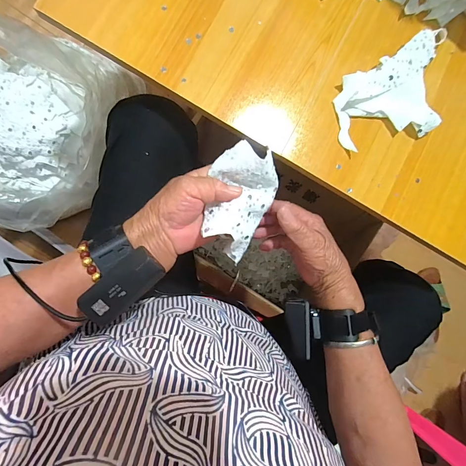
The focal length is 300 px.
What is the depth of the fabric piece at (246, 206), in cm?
31.0
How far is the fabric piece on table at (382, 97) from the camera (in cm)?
35.4
